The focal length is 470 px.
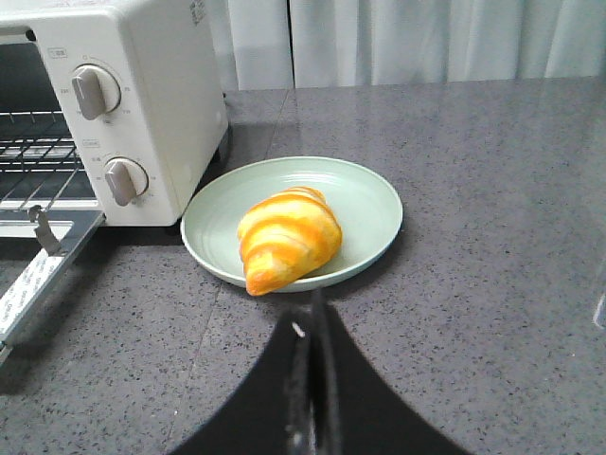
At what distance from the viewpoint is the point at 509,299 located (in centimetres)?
34.9

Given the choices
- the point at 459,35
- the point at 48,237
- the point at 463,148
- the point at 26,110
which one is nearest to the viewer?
the point at 48,237

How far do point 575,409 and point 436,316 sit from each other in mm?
98

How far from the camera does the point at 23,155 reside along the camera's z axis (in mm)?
565

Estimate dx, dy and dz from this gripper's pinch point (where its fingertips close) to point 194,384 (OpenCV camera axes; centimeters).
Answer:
(-7.2, 7.8, 19.2)

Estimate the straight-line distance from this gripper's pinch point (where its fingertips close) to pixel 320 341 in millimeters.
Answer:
23

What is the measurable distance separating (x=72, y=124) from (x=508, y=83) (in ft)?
1.98

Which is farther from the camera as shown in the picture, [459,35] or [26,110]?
[459,35]

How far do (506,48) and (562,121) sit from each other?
0.542 feet

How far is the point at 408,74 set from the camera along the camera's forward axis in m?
0.72

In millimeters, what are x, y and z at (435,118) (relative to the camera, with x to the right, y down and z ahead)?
(178, -128, 616)

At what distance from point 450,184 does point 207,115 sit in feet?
0.86

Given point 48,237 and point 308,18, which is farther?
point 308,18

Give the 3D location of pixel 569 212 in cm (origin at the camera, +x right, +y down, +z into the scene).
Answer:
(24.6, -0.3, 43.0)

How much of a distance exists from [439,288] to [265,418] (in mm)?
315

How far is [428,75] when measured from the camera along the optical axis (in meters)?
0.72

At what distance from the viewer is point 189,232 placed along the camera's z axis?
1.347 ft

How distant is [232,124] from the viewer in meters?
0.65

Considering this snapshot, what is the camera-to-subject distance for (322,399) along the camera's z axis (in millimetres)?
85

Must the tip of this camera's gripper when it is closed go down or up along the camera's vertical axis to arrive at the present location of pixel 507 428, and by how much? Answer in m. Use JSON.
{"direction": "down", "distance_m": 0.089}

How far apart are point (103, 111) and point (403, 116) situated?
40.9 cm

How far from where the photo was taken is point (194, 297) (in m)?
0.38

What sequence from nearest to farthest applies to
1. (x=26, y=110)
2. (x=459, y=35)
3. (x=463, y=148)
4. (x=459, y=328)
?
1. (x=459, y=328)
2. (x=463, y=148)
3. (x=26, y=110)
4. (x=459, y=35)

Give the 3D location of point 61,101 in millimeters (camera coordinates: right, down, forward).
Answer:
(-178, -85, 350)

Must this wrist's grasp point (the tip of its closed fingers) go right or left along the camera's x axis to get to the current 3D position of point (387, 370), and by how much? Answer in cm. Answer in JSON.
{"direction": "right", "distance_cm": 5.4}

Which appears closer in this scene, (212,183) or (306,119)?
(212,183)

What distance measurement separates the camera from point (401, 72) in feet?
2.37
